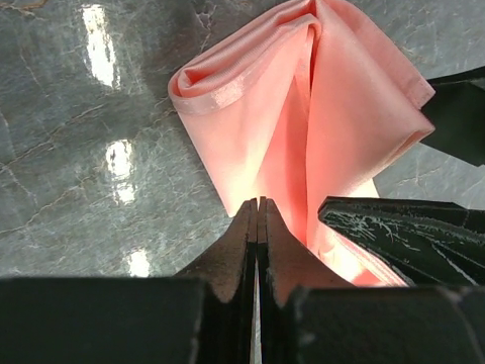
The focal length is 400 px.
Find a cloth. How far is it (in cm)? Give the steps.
Position in the image: (300, 105)
Edge pixels: (230, 214), (429, 86)
Apparent size = √((429 − 230)² + (214 − 86)²) = 237 px
Actual size ≈ 11.0 cm
Distance = focal length × actual size ÷ apparent size = 400 × 11.0 ÷ 237 = 18.6 cm
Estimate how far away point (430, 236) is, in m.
0.125
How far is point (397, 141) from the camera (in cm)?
16.3
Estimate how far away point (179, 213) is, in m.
0.196
